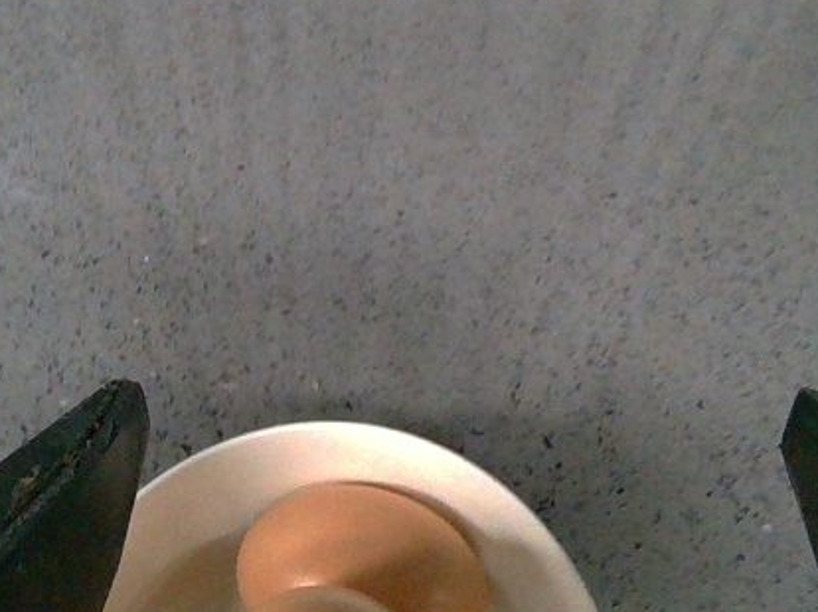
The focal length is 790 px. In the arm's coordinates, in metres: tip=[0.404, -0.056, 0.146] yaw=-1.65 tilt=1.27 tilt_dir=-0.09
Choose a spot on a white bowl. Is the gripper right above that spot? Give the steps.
White bowl: pixel (172, 605)
Going straight down, the gripper lands at: (413, 610)
Error right in the picture ~ -0.052 m
Error up in the picture ~ 0.005 m
Picture right, in the arm's axes = (cos(yaw), sin(yaw)) = (cos(-1.65), sin(-1.65)) = (-0.079, -0.997)
Picture up, in the arm's axes = (-sin(yaw), cos(yaw)) = (0.997, -0.079)
Move = error right * picture right + error up * picture up = -0.052 * (-0.079, -0.997) + 0.005 * (0.997, -0.079) = (0.009, 0.051) m
Goal = tip + move = (0.404, -0.056) + (0.009, 0.051) = (0.413, -0.005) m
Length of the move = sqrt(0.009**2 + 0.051**2) = 0.052 m
Lined up (within 0.02 m)? 0.052 >= 0.02, so no
